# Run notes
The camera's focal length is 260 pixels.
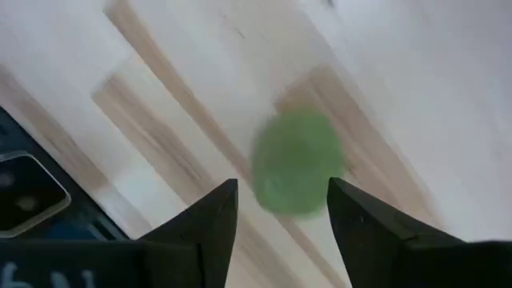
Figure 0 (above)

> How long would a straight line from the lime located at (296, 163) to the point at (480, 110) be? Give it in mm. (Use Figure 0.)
108 mm
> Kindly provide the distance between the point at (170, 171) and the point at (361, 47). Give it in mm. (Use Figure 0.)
141 mm
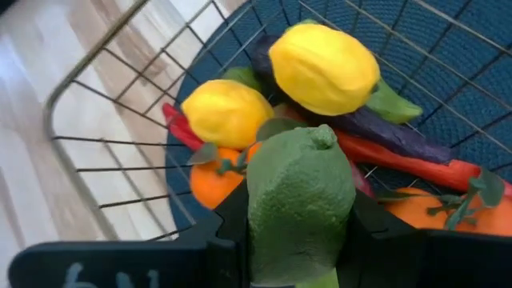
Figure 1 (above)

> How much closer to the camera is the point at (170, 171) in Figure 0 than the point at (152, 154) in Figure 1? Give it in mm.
112 mm
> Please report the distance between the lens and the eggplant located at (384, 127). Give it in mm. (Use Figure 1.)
175 mm
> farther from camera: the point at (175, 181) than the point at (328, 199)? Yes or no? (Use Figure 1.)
yes
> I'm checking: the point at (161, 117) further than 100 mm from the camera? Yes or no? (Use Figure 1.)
yes
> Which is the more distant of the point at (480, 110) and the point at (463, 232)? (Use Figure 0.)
the point at (463, 232)
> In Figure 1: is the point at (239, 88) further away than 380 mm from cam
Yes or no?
no
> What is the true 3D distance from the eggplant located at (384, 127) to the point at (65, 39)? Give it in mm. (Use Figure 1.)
429 mm
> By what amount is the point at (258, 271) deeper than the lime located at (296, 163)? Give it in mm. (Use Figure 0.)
29 mm
